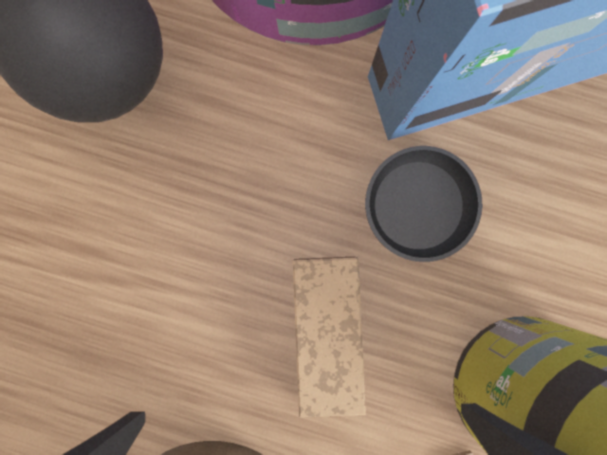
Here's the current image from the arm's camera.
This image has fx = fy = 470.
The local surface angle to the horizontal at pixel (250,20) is 89 degrees.
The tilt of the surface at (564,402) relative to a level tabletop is 90 degrees.
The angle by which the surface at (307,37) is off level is 89 degrees.
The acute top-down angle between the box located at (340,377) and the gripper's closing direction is 89 degrees.
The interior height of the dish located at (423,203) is 1.0 cm.
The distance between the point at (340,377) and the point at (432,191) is 9.6 cm.
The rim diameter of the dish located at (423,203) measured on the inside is 4.9 cm.
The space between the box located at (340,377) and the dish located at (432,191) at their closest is 1.2 cm.
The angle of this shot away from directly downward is 2 degrees.
